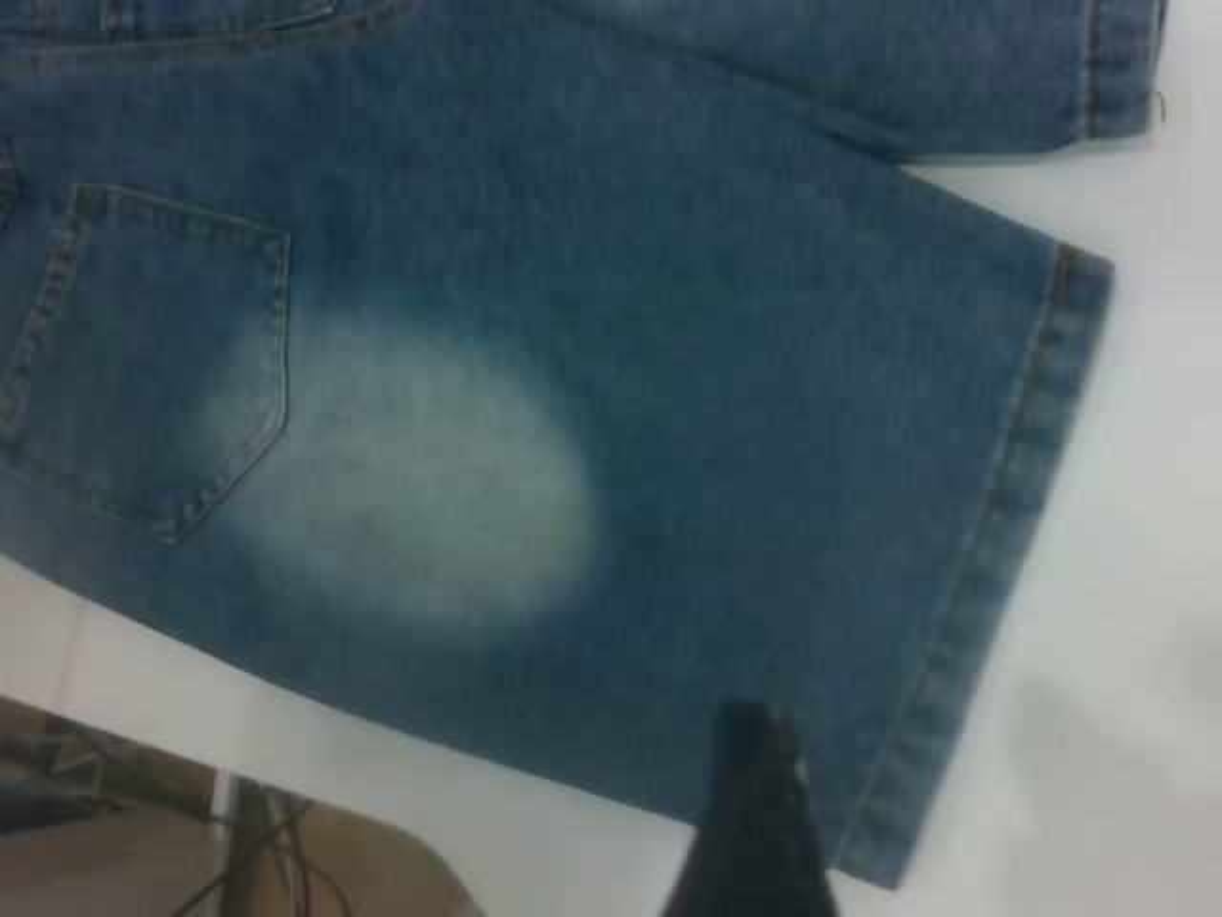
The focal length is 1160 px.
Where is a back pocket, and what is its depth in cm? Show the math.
Position in the image: (142, 383)
Opposite edges: (98, 511), (214, 212)
Size in pixels = √((214 - 98)² + (511 - 212)²) = 321 px
True size ≈ 11.9 cm
Depth = focal length · true size / size in pixels = 1160 · 11.9 / 321 = 43.0 cm
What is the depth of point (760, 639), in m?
0.341
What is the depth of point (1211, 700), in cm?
29.8
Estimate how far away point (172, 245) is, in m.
0.436
